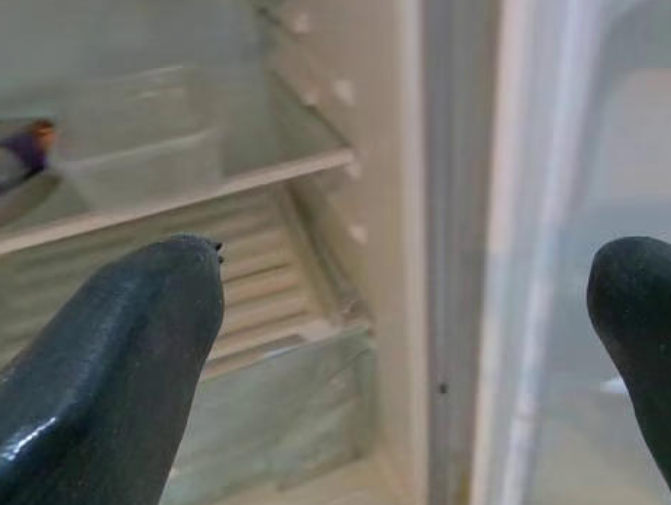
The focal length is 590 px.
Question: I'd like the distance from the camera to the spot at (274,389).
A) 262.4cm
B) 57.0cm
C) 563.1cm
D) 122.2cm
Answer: B)

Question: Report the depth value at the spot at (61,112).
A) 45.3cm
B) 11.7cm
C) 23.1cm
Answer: A)

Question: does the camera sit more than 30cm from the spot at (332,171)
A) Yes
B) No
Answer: A)

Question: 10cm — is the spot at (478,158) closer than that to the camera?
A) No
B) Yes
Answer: A)

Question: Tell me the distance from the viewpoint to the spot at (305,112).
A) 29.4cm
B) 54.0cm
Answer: B)

